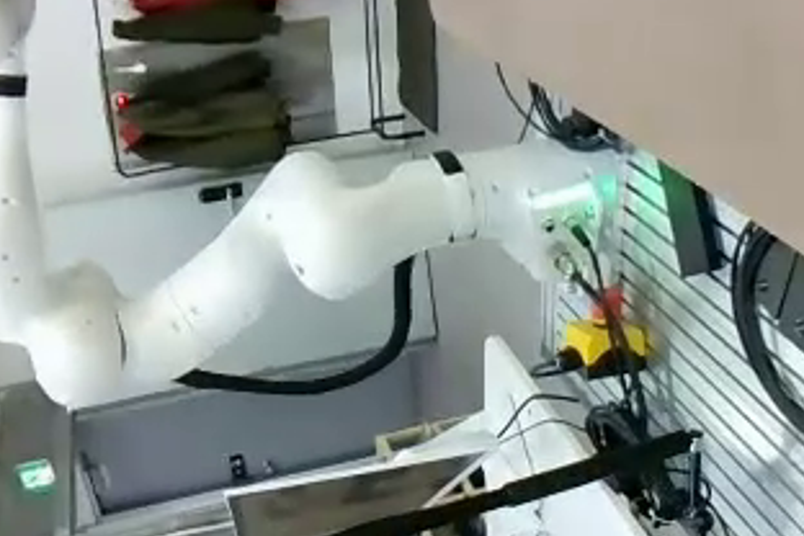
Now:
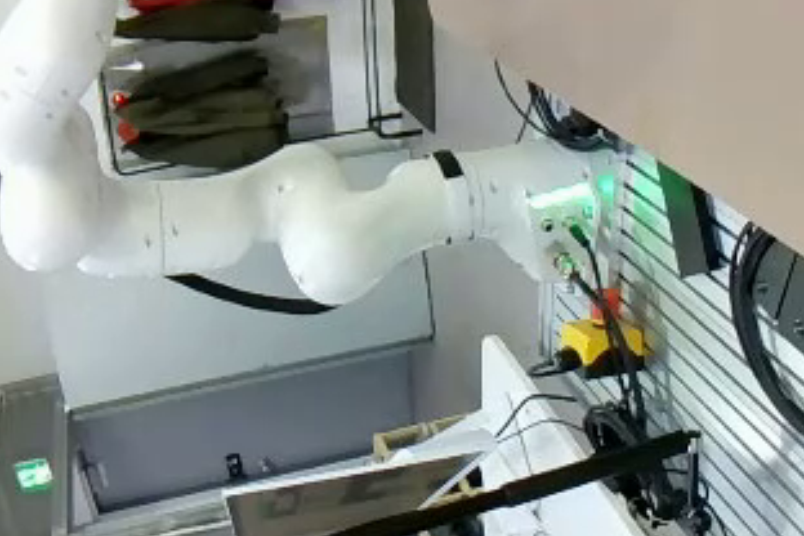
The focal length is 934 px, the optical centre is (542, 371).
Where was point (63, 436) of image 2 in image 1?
[65, 438]
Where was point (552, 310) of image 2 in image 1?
[554, 310]
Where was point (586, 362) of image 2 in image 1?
[587, 361]
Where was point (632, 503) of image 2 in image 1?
[634, 503]
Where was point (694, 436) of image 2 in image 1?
[696, 436]
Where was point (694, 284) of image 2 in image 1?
[695, 284]
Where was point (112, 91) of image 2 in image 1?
[114, 93]
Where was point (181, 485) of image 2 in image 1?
[184, 487]
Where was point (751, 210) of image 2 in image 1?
[750, 209]
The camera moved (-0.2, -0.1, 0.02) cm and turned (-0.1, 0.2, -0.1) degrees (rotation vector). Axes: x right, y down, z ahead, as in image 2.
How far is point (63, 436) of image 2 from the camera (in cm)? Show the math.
In image 1: (65, 438)
Lens distortion: too large to triangulate
Estimated depth ≈ 414.3 cm
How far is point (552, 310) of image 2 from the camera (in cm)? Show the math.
In image 1: (554, 310)
Lens distortion: small
With the camera's turn undone = (554, 310) rotated by (0.1, -0.2, 0.1) degrees = (551, 308)
Shift in y = 308 - 310 = -2 px, too small to triangulate
Estimated depth ≈ 132.3 cm
